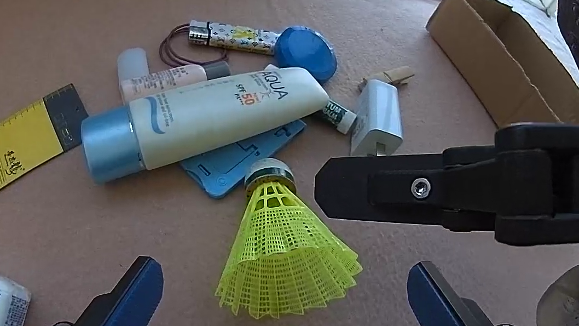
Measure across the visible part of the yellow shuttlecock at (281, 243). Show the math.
Real span ≈ 5.2 cm
Edge pixels: (237, 232), (360, 264)
Apparent span = √((360 − 237)² + (264 − 232)²) = 127 px
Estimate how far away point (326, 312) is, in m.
0.16
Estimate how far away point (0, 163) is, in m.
0.15
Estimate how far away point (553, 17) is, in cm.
79.5
